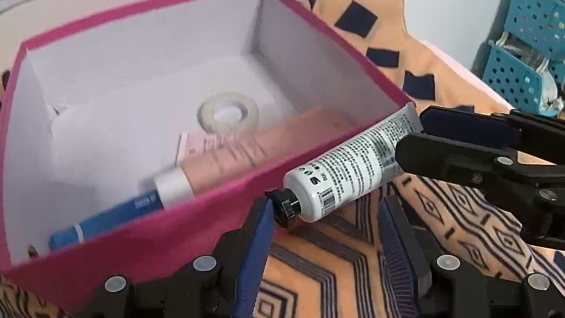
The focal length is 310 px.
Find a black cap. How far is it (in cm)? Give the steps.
Location: (285, 200)
Edges: (279, 188), (291, 222)
Apparent span = sqrt((291 - 279)**2 + (222 - 188)**2) = 36 px
Actual span ~ 1.4 cm
Distance from the camera = focal length * actual span / apparent span = 310 * 1.4 / 36 = 12.1 cm
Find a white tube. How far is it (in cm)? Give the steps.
Location: (358, 166)
Edges: (346, 141), (373, 189)
Apparent span = sqrt((373 - 346)**2 + (189 - 141)**2) = 55 px
Actual span ~ 2.5 cm
Distance from the camera = focal length * actual span / apparent span = 310 * 2.5 / 55 = 14.1 cm
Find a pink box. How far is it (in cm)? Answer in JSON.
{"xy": [105, 91], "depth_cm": 29.1}
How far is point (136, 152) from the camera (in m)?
0.259
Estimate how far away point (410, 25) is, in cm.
61.4
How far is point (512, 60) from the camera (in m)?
0.777
